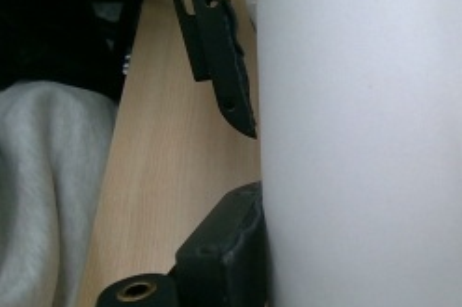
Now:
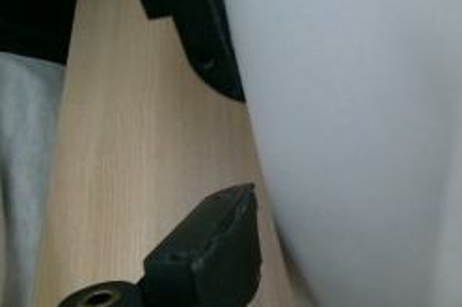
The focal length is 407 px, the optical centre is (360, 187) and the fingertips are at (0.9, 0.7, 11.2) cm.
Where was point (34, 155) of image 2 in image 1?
[78, 166]
